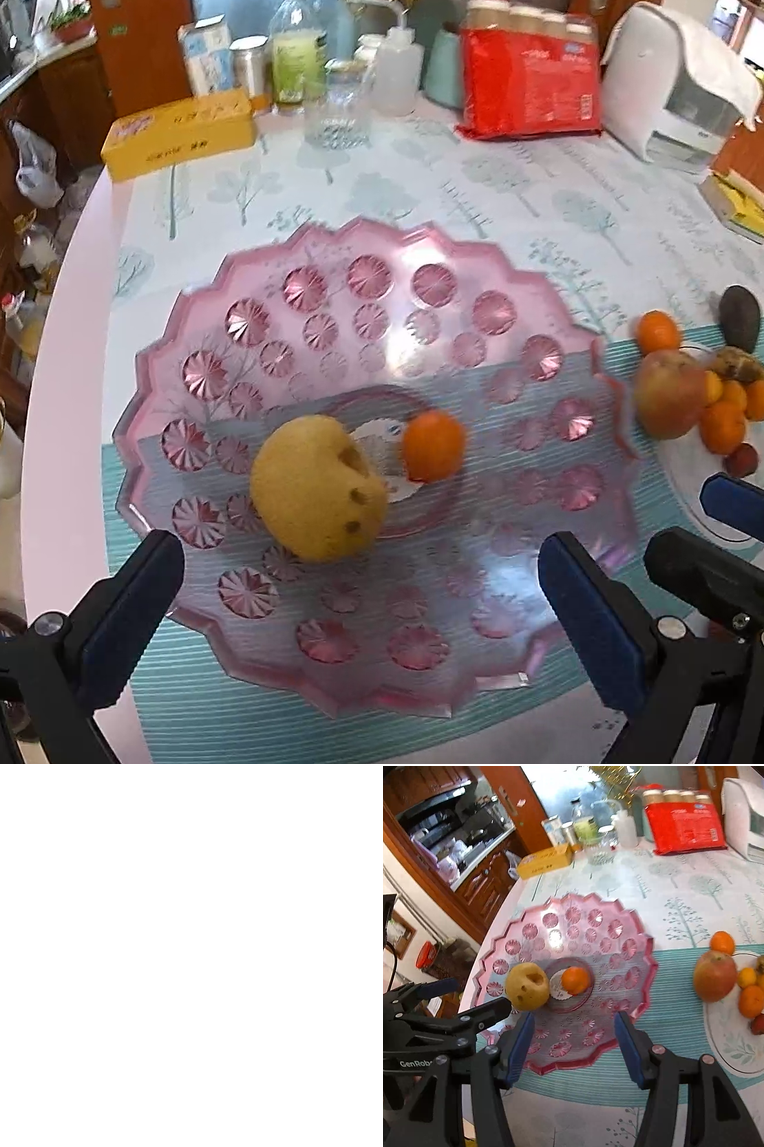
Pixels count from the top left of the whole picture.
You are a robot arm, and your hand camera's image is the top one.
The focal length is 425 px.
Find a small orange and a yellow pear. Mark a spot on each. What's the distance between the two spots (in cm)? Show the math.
Small orange: at (432, 446), depth ≈ 22.1 cm
Yellow pear: at (318, 489), depth ≈ 18.0 cm
Offset in the image plane ≈ 5.9 cm
Depth offset = 22.1 - 18.0 = 4.1 cm
Distance = √(offset in the image plane² + depth offset²) = √(5.9² + 4.1²) = 7.2 cm
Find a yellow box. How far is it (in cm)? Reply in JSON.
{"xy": [180, 132], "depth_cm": 36.8}
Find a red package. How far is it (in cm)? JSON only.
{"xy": [531, 83], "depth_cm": 37.9}
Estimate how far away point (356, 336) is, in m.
0.274
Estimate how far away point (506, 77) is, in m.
0.369
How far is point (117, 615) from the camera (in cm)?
7.1
